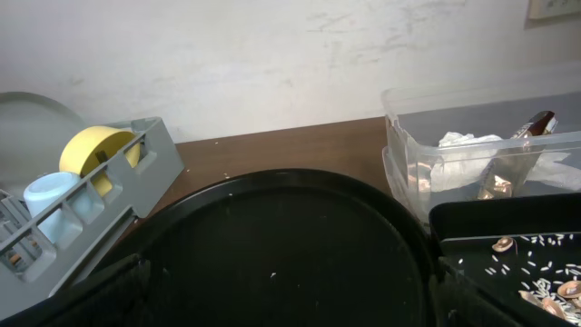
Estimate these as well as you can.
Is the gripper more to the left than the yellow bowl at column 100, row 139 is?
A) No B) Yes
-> A)
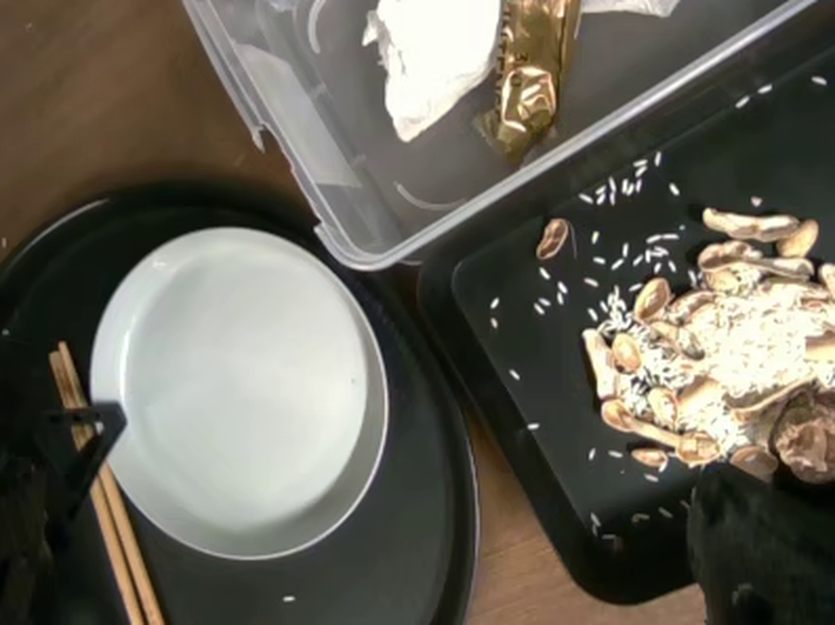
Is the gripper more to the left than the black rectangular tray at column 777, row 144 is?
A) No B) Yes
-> B)
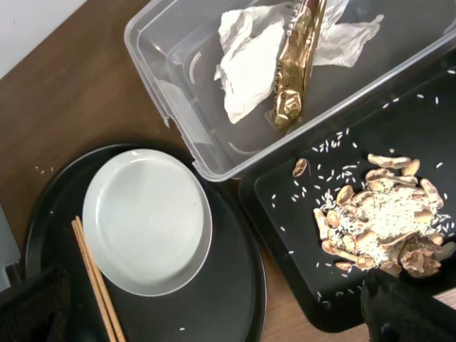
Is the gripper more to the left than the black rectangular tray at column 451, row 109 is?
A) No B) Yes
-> B)
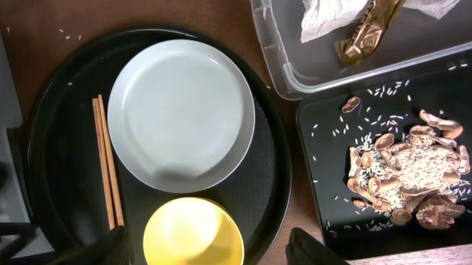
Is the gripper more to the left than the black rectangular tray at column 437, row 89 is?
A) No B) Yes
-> B)
